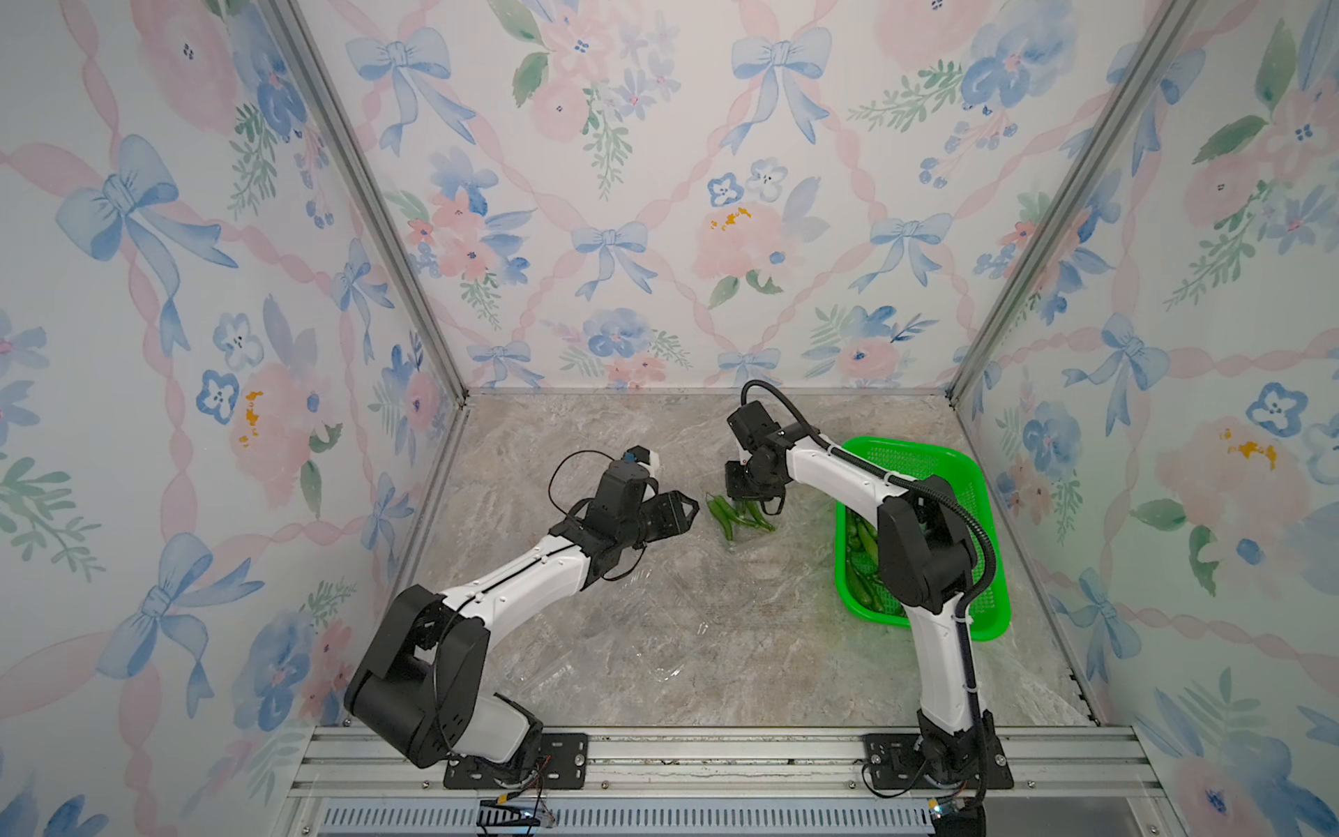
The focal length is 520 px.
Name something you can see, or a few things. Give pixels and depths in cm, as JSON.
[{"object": "left aluminium corner post", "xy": [316, 57], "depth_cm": 74.0}, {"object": "aluminium front rail frame", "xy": [623, 763], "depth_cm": 77.4}]
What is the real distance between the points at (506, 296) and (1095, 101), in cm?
105.4
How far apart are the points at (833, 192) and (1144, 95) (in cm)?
44.1
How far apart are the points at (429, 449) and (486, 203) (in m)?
0.54
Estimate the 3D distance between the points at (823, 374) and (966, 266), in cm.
35.7
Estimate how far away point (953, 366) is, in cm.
121.5
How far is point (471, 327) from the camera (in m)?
1.12
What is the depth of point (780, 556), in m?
0.97
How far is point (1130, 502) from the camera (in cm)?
78.6
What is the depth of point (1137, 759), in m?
0.78
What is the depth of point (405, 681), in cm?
44.1
